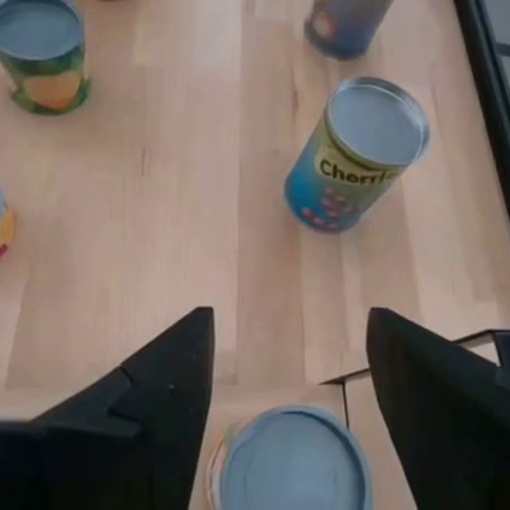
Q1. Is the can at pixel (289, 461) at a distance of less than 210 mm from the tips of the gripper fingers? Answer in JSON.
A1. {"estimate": true}

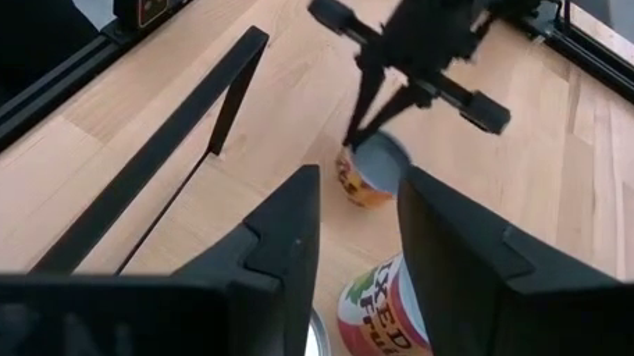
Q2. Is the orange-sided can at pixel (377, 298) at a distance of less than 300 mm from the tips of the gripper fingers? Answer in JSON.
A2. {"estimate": true}

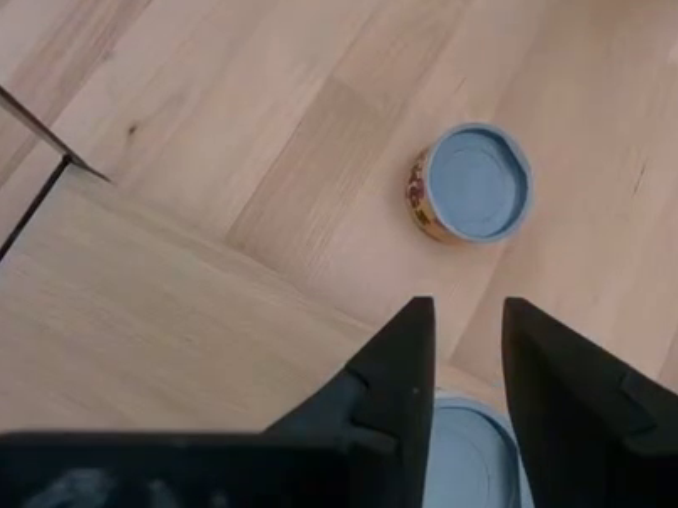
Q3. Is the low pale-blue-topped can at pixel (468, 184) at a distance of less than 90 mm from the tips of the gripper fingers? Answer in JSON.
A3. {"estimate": false}

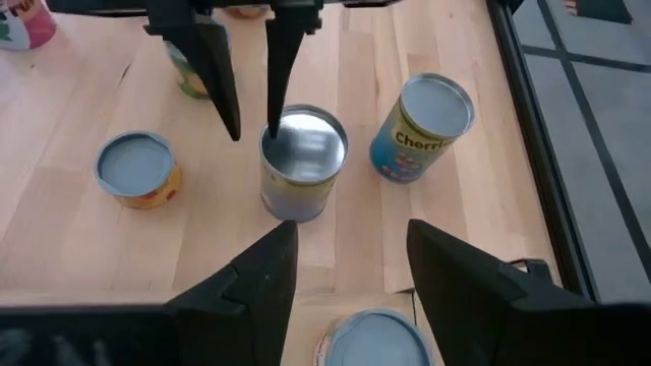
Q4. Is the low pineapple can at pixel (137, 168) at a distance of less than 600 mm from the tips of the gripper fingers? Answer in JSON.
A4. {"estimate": true}

